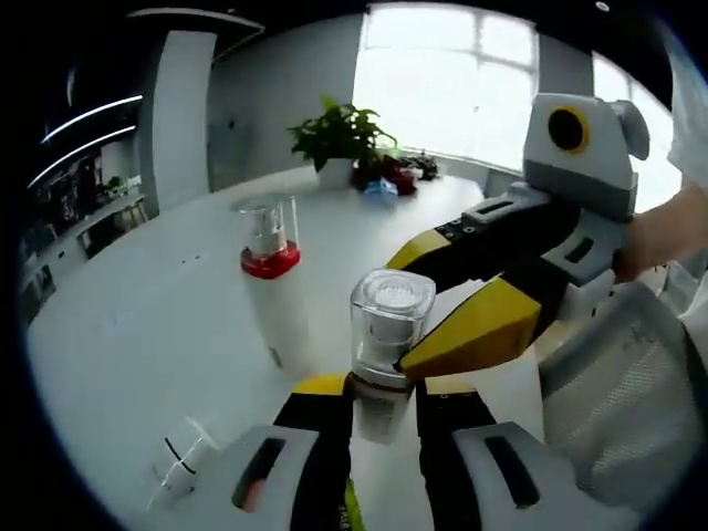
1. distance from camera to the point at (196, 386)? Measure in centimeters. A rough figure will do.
roughly 16 cm
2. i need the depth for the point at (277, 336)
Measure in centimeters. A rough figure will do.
roughly 17 cm
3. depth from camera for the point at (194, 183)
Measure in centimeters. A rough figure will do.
roughly 183 cm
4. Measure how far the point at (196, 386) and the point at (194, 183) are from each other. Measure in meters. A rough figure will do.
roughly 2.70 m
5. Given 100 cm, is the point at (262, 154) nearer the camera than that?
nope
